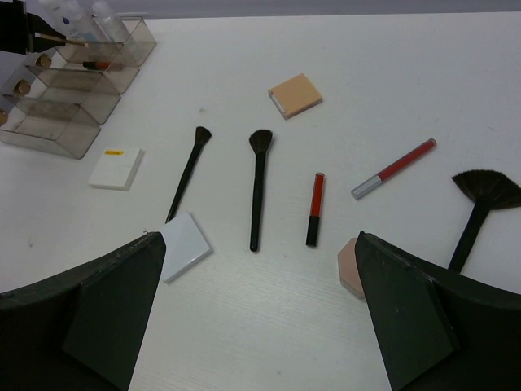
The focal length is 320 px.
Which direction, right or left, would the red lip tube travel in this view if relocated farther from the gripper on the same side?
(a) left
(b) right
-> b
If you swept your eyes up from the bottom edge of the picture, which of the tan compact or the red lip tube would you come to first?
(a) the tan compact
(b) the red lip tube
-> b
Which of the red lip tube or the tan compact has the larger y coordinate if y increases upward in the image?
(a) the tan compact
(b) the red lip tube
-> a
